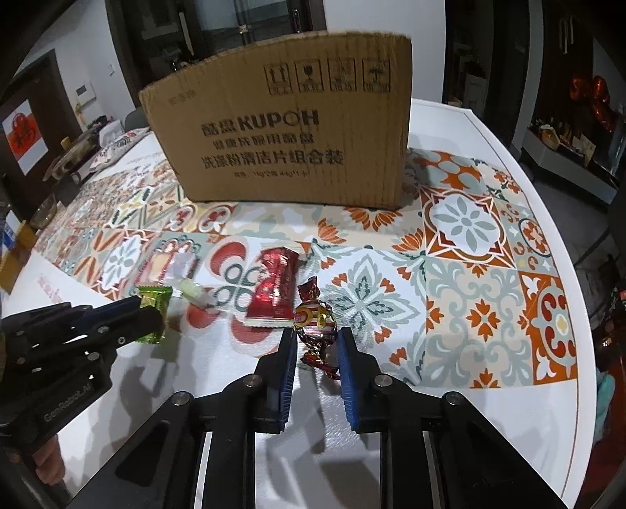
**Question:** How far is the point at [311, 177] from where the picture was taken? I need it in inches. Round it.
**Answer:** 8 inches

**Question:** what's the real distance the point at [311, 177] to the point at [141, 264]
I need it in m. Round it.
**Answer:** 0.20 metres

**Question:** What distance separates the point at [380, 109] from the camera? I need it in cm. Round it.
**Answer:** 13 centimetres

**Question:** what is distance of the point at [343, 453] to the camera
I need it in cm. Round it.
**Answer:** 11 centimetres

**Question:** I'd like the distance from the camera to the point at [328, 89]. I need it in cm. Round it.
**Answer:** 12 centimetres

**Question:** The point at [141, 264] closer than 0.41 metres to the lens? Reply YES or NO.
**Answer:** YES

